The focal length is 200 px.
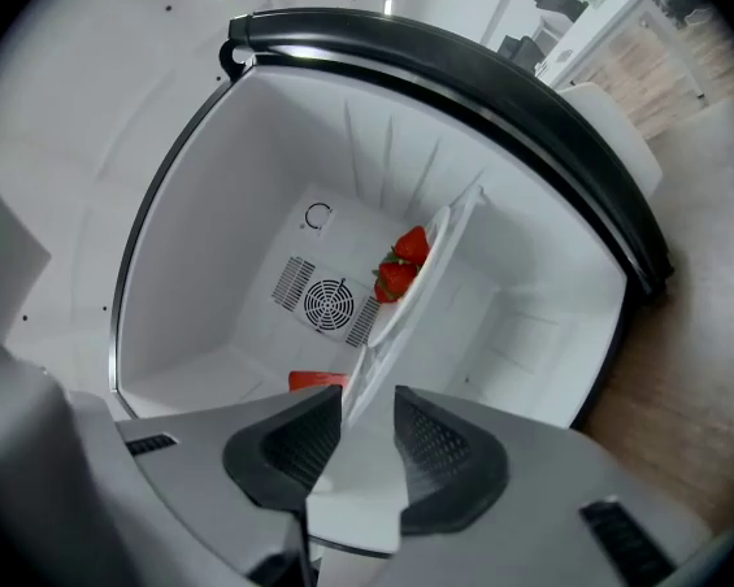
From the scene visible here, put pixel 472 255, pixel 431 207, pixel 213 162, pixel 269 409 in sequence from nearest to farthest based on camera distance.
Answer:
1. pixel 269 409
2. pixel 213 162
3. pixel 431 207
4. pixel 472 255

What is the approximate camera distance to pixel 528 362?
7.52 inches

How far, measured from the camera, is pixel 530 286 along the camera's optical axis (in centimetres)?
23.1

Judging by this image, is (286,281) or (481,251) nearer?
(481,251)

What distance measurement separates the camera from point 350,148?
17.9 centimetres

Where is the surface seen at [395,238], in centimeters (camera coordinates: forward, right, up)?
(31.5, 4.7, 9.1)

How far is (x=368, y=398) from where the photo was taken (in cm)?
15.0

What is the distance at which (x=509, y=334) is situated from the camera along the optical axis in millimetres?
244

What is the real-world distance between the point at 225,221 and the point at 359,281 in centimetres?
21.0

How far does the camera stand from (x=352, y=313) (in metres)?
0.320

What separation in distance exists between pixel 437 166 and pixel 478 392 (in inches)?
11.42

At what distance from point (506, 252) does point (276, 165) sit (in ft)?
1.047

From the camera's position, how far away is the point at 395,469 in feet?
0.836

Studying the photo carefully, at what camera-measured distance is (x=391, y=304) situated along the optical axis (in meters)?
0.205

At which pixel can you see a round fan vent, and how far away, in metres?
[325,304], 0.318 metres

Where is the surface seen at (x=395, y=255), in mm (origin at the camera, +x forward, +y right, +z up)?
(184, 27, 37)

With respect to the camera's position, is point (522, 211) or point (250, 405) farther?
point (522, 211)

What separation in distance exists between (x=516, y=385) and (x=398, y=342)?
17.9cm
